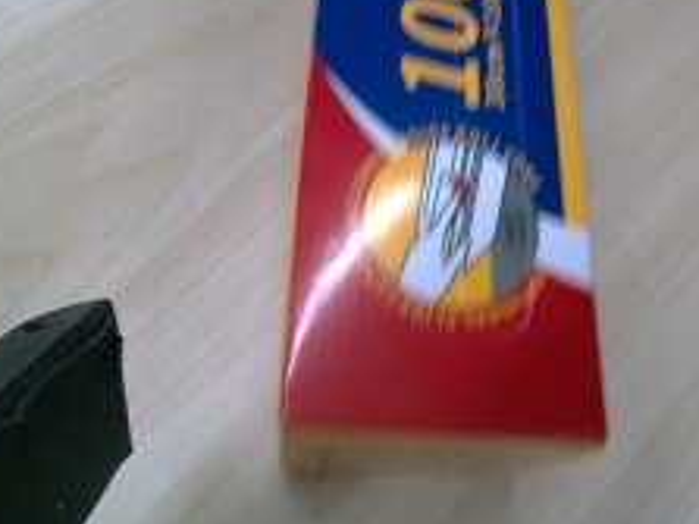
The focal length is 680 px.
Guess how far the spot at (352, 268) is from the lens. approximately 12.4 cm
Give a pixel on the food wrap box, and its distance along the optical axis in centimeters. (449, 202), 13.1 cm
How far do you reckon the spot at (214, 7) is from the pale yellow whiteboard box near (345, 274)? not found
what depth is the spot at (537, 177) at approximately 13.6 cm
